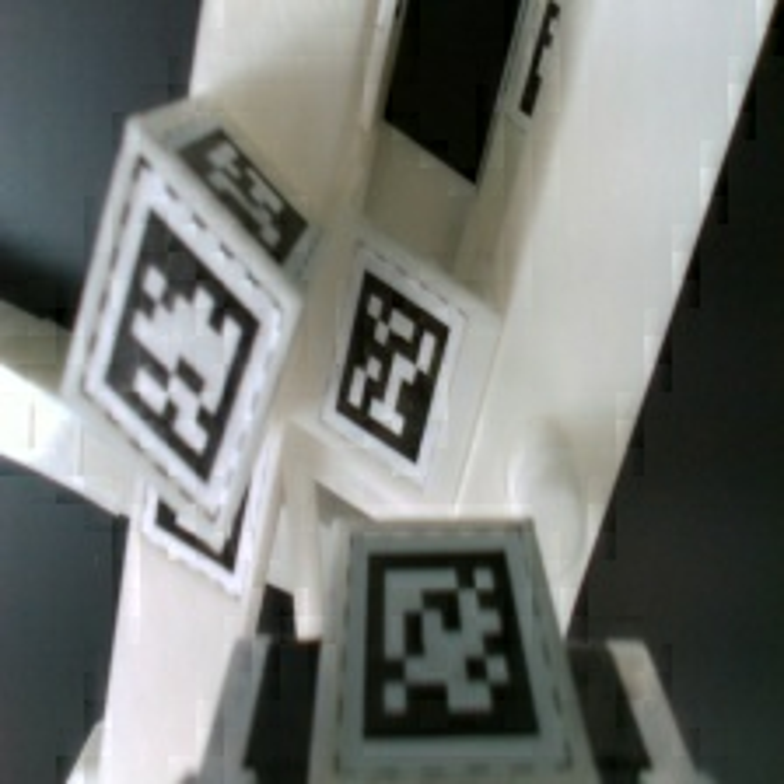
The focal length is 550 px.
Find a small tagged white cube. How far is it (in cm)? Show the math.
Position in the image: (190, 302)
Opposite edges: (86, 294), (289, 348)
Apparent size = √((289 − 86)² + (348 − 294)²) = 210 px
Physical size ≈ 3.3 cm
Distance from the camera = focal length × physical size / apparent size = 550 × 3.3 / 210 = 8.6 cm
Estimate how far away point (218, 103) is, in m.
0.110
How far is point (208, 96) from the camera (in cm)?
11.0
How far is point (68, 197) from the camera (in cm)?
22.0
